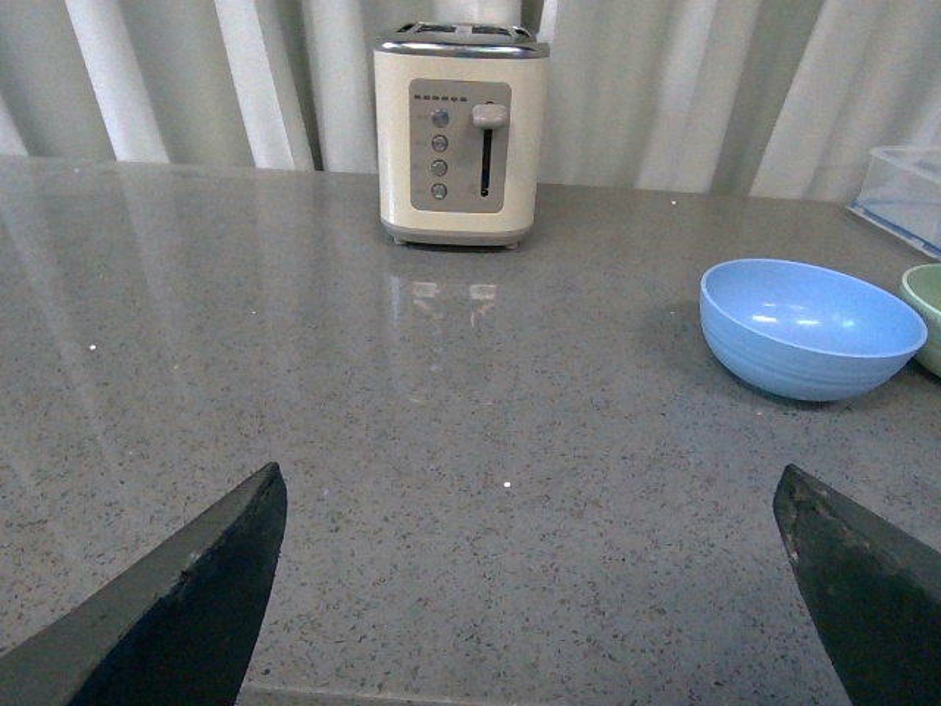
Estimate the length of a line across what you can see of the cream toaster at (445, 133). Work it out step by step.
Actual size ≈ 14.0 cm
Edges: (379, 132), (540, 136)
Size in pixels = √((540 − 379)² + (136 − 132)²) = 161 px
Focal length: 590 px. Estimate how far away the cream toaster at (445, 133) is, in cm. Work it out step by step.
Distance from the camera = focal length × actual size / size in pixels = 590 × 14.0 / 161 = 51.3 cm
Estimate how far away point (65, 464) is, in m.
0.302
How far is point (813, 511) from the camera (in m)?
0.090
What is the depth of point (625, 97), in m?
0.720
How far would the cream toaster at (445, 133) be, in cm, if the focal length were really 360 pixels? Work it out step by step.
Distance from the camera = focal length × actual size / size in pixels = 360 × 14.0 / 161 = 31.3 cm
